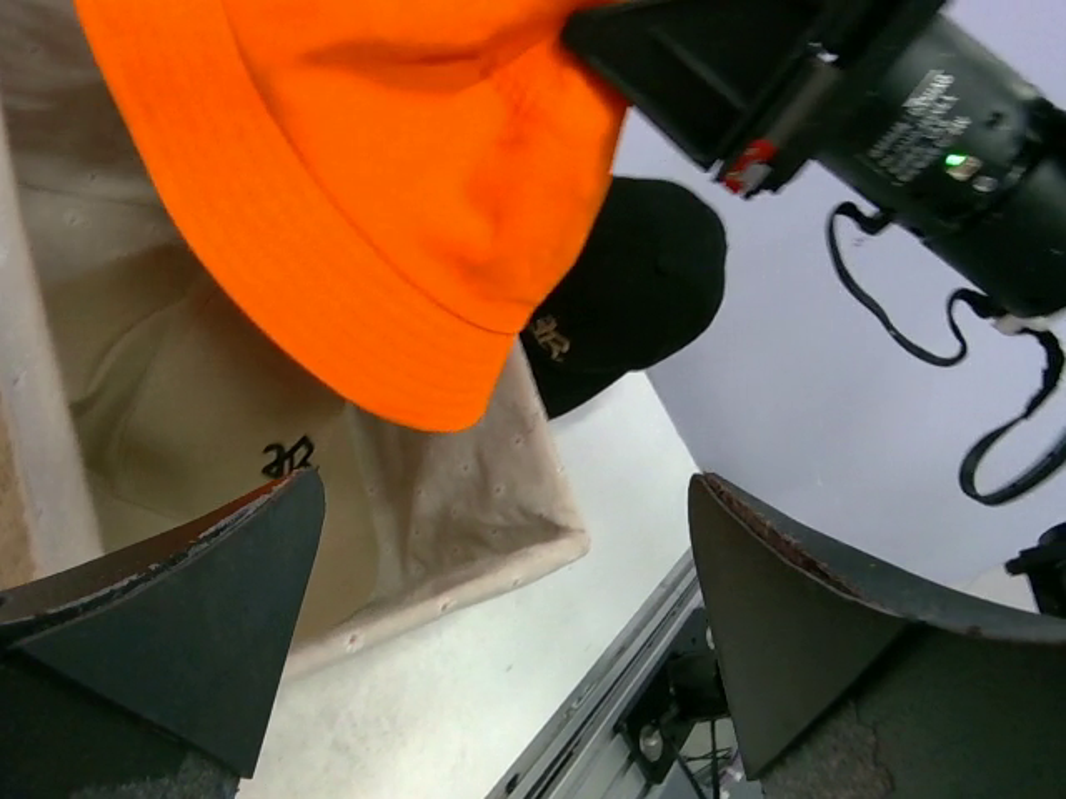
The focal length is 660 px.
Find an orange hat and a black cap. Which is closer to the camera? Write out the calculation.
Orange hat: pixel (383, 170), depth: about 23.9 cm
Black cap: pixel (642, 292), depth: about 51.6 cm
Comparison: 23.9 < 51.6
Closer to the camera: orange hat
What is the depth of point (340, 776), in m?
0.41
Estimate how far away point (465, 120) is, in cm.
24.8
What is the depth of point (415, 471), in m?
0.47
